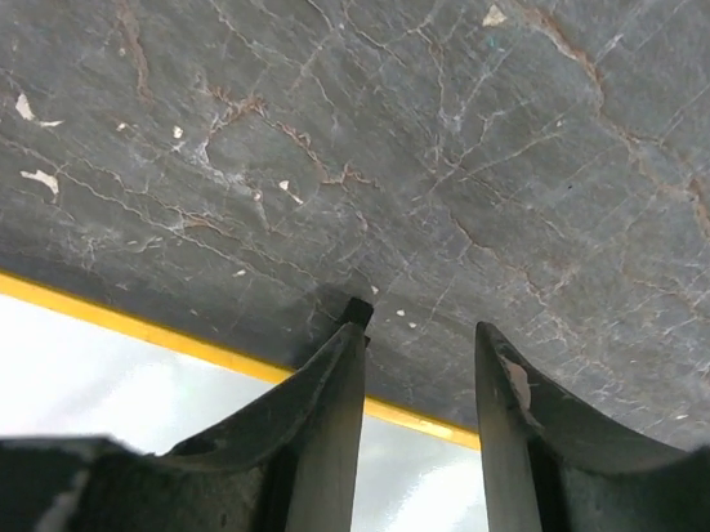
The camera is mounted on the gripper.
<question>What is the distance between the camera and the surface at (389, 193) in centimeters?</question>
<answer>15.8 cm</answer>
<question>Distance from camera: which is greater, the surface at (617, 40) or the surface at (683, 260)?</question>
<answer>The surface at (683, 260)</answer>
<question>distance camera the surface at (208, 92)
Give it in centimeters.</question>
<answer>14.8 cm</answer>
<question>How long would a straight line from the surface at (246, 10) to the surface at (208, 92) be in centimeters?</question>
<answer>2.5 cm</answer>
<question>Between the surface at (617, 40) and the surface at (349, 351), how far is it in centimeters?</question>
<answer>9.0 cm</answer>
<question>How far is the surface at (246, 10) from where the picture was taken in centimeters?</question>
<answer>13.0 cm</answer>
